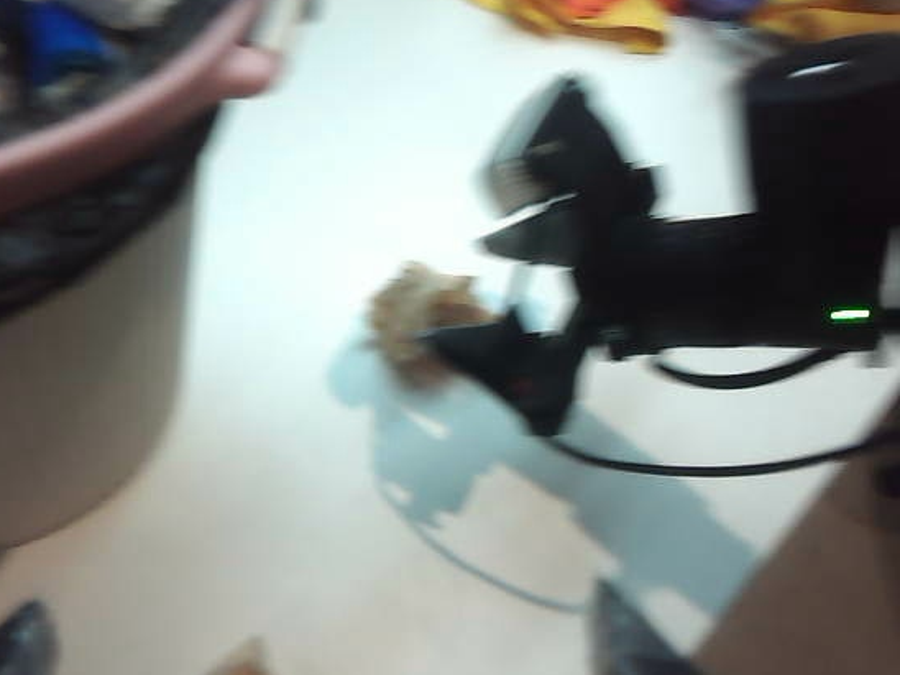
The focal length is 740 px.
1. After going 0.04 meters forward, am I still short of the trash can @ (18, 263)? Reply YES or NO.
YES.
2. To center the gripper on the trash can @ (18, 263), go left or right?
Left.
